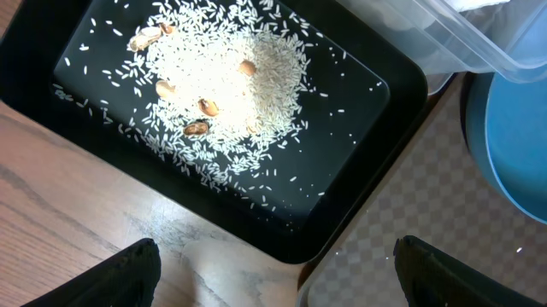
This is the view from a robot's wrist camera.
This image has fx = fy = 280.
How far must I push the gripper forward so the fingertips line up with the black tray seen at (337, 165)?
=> 154 millimeters ahead.
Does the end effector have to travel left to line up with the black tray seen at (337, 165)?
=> No
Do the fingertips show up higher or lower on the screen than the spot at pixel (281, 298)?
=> The fingertips are higher in the image.
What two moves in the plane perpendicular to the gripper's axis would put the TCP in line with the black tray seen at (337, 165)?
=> The gripper should go 57 millimeters right and 49 millimeters down.
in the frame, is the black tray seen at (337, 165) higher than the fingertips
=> Yes.
